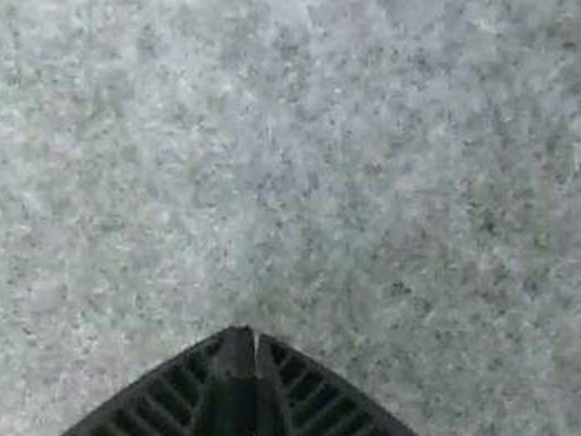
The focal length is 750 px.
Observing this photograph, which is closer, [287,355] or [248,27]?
[287,355]

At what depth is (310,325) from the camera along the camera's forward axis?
0.14m

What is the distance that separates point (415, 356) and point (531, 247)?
29 mm

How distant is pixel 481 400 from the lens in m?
0.13

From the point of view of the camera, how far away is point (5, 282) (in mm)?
140

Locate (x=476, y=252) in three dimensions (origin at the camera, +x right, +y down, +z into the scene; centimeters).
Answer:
(3.4, 0.6, 13.6)

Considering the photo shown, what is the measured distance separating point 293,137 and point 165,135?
0.02 meters

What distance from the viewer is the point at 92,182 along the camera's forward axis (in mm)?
141

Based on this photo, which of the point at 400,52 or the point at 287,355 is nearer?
the point at 287,355

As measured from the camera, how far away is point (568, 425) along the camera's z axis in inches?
5.20

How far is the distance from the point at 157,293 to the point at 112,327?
10 mm

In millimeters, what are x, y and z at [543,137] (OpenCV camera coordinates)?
(46, -15, 137)

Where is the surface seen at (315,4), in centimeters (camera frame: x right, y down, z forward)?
(0.5, -4.0, 14.2)

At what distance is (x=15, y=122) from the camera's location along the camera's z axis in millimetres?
143

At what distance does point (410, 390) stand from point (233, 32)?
0.243ft

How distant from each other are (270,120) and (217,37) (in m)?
0.02

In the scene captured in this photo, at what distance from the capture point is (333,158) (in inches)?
5.47

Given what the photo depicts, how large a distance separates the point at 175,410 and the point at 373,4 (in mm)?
82

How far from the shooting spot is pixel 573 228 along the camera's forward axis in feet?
0.44

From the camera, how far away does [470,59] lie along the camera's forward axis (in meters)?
0.14
